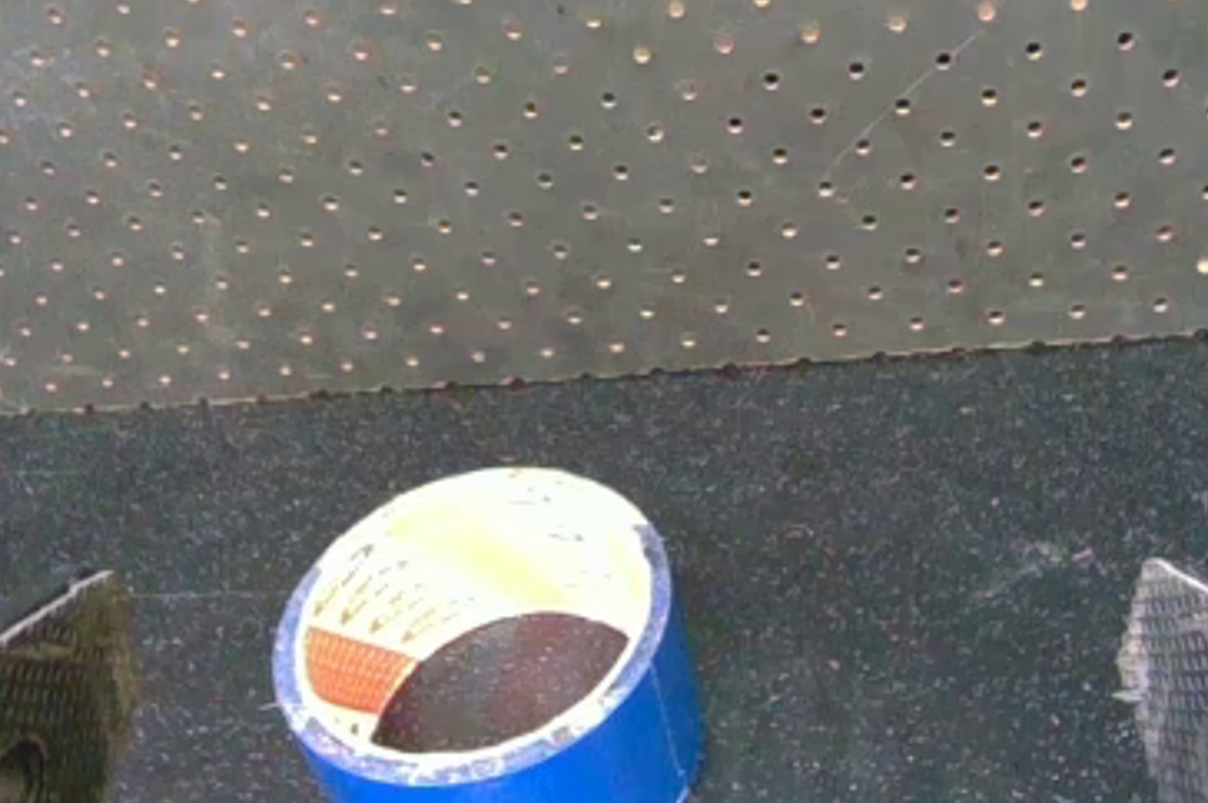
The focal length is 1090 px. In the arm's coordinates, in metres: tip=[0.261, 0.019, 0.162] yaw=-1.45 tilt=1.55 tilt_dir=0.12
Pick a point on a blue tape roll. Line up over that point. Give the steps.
Blue tape roll: pixel (486, 652)
Where the gripper would land: below the picture
Error right in the picture ≈ -0.067 m
Error up in the picture ≈ 0.128 m
Picture right, in the arm's axes = (cos(yaw), sin(yaw)) = (cos(-1.45), sin(-1.45)) = (0.121, -0.993)
Picture up, in the arm's axes = (-sin(yaw), cos(yaw)) = (0.993, 0.121)
Move = error right * picture right + error up * picture up = -0.067 * (0.121, -0.993) + 0.128 * (0.993, 0.121) = (0.119, 0.082) m
New position = tip + move = (0.261, 0.019) + (0.119, 0.082) = (0.380, 0.101) m
Length of the move = sqrt(0.119^2 + 0.082^2) = 0.145 m
Lined up before the move (within 0.02 m)? 0.145 >= 0.02, so no
